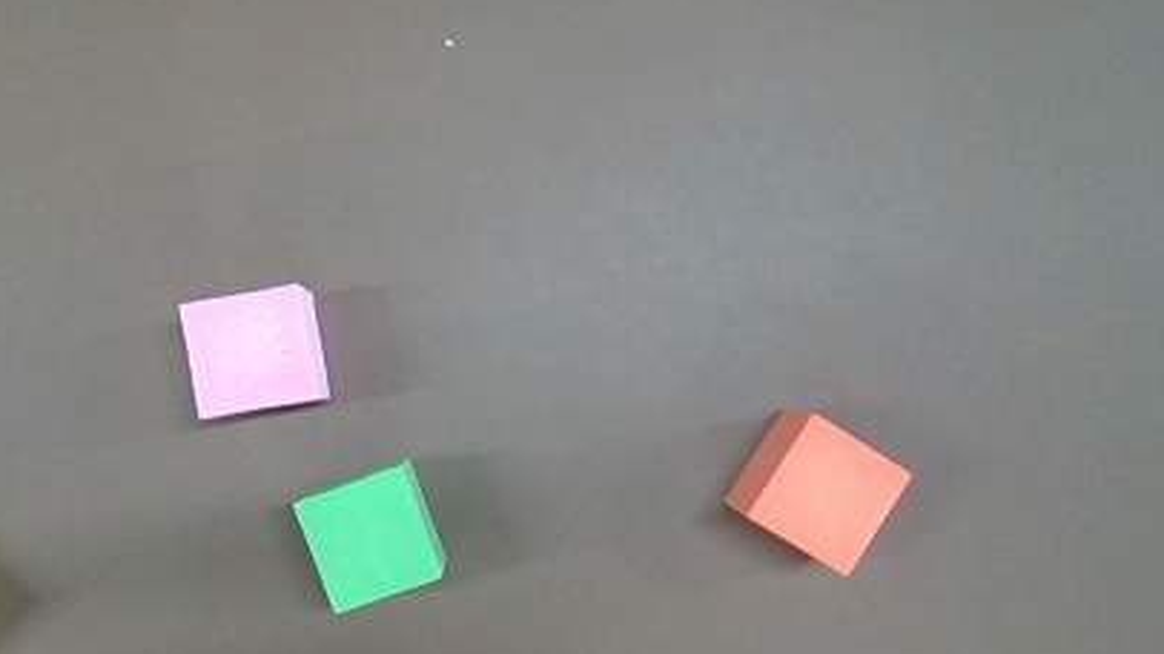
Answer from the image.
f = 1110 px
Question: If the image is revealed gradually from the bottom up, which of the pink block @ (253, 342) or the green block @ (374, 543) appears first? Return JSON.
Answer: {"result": "the green block"}

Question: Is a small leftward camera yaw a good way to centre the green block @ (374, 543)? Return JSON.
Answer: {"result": "yes"}

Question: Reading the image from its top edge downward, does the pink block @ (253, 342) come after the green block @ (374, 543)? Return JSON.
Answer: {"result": "no"}

